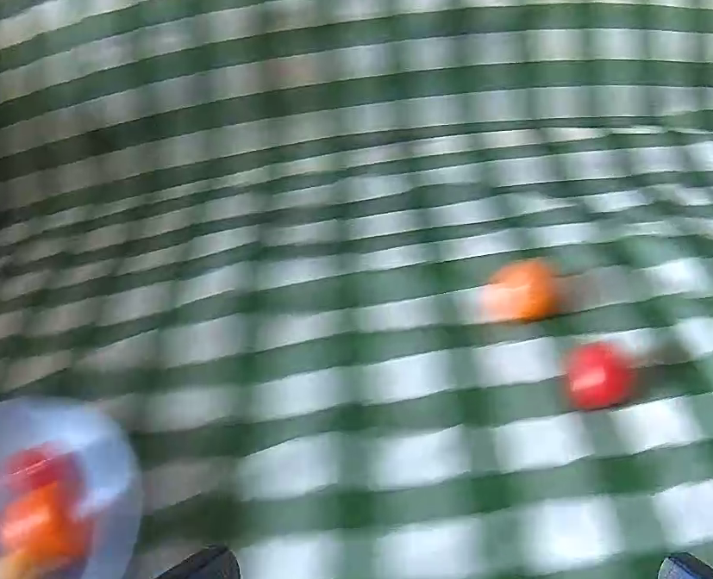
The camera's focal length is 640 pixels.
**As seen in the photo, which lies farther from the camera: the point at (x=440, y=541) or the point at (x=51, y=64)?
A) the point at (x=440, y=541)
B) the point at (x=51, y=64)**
B

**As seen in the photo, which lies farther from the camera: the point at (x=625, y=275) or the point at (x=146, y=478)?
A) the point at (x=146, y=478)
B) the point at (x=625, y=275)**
B

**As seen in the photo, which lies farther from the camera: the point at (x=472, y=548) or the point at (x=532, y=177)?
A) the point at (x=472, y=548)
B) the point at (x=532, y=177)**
B

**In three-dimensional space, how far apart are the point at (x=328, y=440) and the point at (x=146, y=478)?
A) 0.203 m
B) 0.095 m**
B

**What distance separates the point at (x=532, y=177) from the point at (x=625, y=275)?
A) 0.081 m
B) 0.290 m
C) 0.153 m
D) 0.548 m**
C

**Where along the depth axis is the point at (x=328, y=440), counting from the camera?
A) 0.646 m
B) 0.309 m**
B

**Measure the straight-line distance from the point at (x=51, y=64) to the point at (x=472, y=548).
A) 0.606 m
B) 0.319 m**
A

